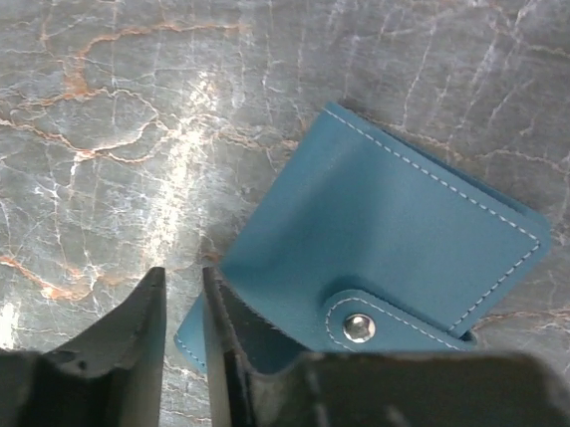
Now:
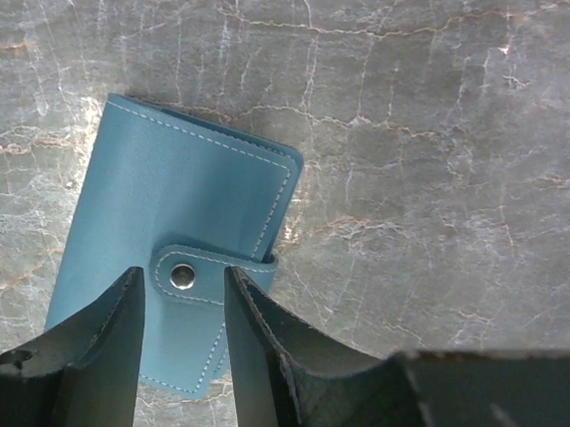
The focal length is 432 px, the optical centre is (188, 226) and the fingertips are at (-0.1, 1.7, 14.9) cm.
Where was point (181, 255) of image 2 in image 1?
[364, 305]
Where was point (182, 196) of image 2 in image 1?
[385, 238]
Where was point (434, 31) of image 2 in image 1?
out of view
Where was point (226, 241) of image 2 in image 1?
[424, 303]
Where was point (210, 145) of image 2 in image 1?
[443, 190]
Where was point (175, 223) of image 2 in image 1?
[368, 267]
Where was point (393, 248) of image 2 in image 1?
out of view
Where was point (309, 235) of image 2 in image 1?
[518, 317]
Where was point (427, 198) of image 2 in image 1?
out of view
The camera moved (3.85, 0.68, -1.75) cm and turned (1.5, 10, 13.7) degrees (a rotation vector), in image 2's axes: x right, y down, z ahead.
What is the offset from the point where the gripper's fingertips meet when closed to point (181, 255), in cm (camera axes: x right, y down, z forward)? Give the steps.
Match in image 1: (364, 305)
Lens distortion: small
Corrected for the turn = (364, 305) rotated by (-1.5, -10, -13.7) degrees = (296, 279)
Shift in x = 296 - 181 = 115 px
Pixels from centre = 296 - 188 = 108 px
Depth = (focal length · move right - pixels from centre · move ahead) / shift = (432 · 3.85 - 108 · (-1.75)) / 115 = (1663.2 - (-189)) / 115 = 1852.2 / 115 = 16.1 cm
Right of the camera = (x - centre x) · depth / focal length = (181 - 188) · 16.1 / 432 = -0.3 cm
Down from the camera = (y - centre y) · depth / focal length = (255 - 226) · 16.1 / 432 = 1.1 cm
From the fingertips = (right, down, depth) - fingertips = (-0.3, 1.1, 16.1) - (-0.1, 1.7, 14.9) = (-0.2, -0.6, 1.2) cm
Would the fingertips close on that exact spot? maybe
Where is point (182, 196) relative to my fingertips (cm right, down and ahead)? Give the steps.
Match in image 1: (385, 238)
Lens distortion: small
Corrected for the turn = (385, 238) rotated by (-1.5, -10, -13.7) degrees = (299, 213)
Shift in x = 299 - 182 = 117 px
Pixels from centre = 299 - 188 = 111 px
Depth = (focal length · move right - pixels from centre · move ahead) / shift = (432 · 3.85 - 111 · (-1.75)) / 117 = (1663.2 - (-194.25)) / 117 = 1857.45 / 117 = 15.9 cm
Right of the camera = (x - centre x) · depth / focal length = (182 - 188) · 15.9 / 432 = -0.2 cm
Down from the camera = (y - centre y) · depth / focal length = (196 - 226) · 15.9 / 432 = -1.1 cm
From the fingertips = (right, down, depth) - fingertips = (-0.2, -1.1, 15.9) - (-0.1, 1.7, 14.9) = (-0.1, -2.8, 1.0) cm
Would the fingertips close on that exact spot? no
